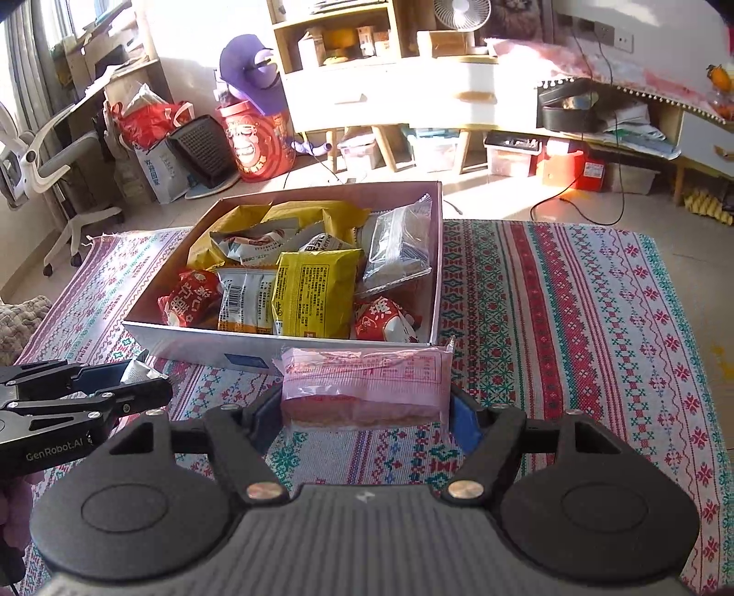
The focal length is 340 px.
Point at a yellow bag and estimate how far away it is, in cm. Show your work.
Position in the image: (314, 284)
Edge pixels: (273, 290), (353, 294)
Size in the image = √((353 - 273)² + (294 - 290)²) = 80 px
Real size ≈ 5.2 cm
Distance from the camera = focal length × real size / size in the image = 340 × 5.2 / 80 = 22.1 cm
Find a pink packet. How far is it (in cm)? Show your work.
Position in the image: (375, 388)
Edge pixels: (282, 390), (450, 384)
Size in the image = √((450 - 282)² + (390 - 384)²) = 168 px
Real size ≈ 6.2 cm
Distance from the camera = focal length × real size / size in the image = 340 × 6.2 / 168 = 12.5 cm
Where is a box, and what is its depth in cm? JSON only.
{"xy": [251, 352], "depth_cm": 21.3}
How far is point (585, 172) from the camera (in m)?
0.862
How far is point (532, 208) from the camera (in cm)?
88.0
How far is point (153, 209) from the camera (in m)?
1.355
